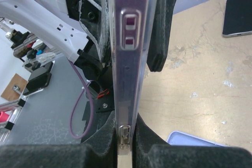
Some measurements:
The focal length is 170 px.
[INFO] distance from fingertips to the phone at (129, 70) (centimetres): 9
